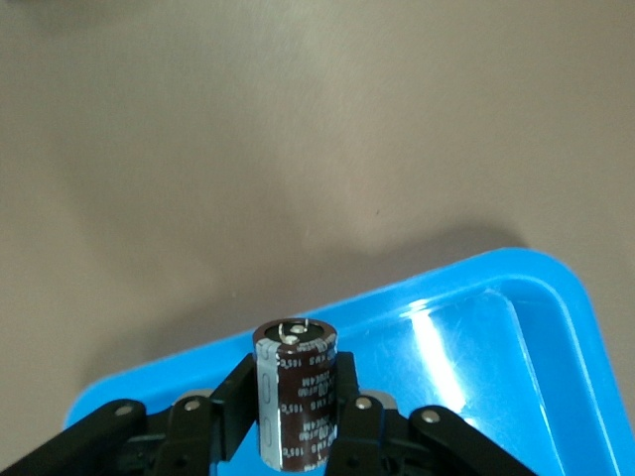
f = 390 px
Tell me how far into the scene the dark brown capacitor near 297,402 sits, measured from the camera. Report lengths in m. No need to be exact. Just the number.
Answer: 0.13
What's the distance to the point at 110,421 from the camera position, in m? No need to be exact. Just the number.
Answer: 0.11
Give the 3D distance separating the point at 110,421 and the dark brown capacitor near 297,402. Report lengths in m. No need to be exact. Just the number.
Answer: 0.06
How far do you reckon the point at 288,217 is from the point at 246,208, in m? No need to be exact. Just the number.
Answer: 0.02
distance from camera to the point at 6,318, in m? No need to be exact. Just the number.
Answer: 0.22
distance camera the point at 288,217
Report lengths in m. No need to be exact. Just the number.
Answer: 0.21
Check: the point at 246,208 nearer than 0.3 m to camera?
Answer: yes
What distance separates the point at 342,231 from the camera, in m? No need to be exact. Just the number.
Answer: 0.21
